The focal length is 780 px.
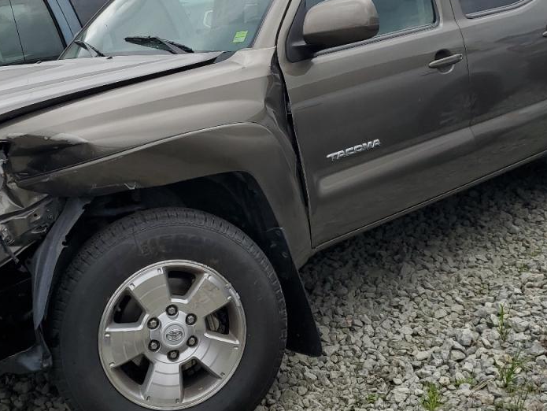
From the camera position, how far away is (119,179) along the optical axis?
8.28ft

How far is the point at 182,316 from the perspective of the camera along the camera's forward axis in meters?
2.66

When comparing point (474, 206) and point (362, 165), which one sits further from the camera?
point (474, 206)

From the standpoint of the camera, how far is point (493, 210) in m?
4.95

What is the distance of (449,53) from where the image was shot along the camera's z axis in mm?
3617

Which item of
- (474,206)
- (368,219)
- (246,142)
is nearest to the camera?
(246,142)

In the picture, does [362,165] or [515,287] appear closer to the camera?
[362,165]

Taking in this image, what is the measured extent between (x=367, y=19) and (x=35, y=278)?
1.54 meters

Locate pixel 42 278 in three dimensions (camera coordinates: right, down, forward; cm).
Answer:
(-73, 23, 246)

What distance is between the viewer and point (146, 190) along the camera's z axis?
2815 mm

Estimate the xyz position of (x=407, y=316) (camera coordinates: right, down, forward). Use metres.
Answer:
(0.63, 0.52, 3.72)

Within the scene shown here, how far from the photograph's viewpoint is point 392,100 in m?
3.38

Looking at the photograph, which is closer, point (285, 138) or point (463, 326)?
point (285, 138)

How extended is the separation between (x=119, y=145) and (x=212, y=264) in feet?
1.71

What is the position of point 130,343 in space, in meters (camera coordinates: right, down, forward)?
(-0.47, 0.45, 2.59)

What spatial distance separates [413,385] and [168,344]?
106 cm

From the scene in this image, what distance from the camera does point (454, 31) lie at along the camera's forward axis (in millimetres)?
3677

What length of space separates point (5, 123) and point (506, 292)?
2.51 m

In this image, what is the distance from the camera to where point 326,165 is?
315 centimetres

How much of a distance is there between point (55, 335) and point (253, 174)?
0.88 meters

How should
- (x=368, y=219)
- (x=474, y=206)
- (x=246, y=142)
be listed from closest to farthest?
(x=246, y=142) < (x=368, y=219) < (x=474, y=206)

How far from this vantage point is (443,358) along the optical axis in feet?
10.8

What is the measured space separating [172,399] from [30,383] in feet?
3.48
